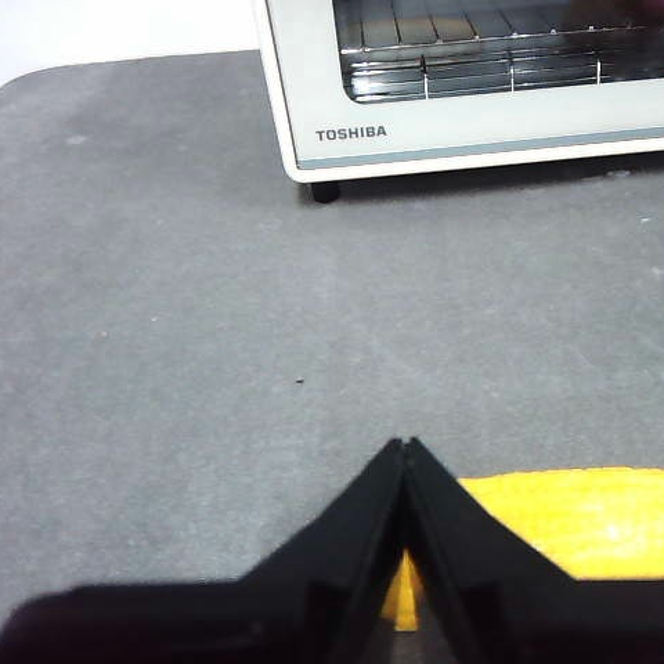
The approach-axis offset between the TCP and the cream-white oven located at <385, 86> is 28.6cm.
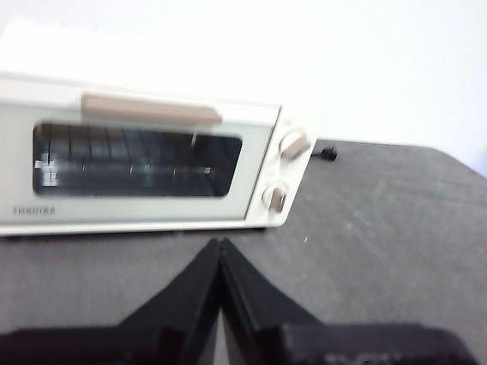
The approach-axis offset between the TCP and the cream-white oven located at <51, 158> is 27.2cm.
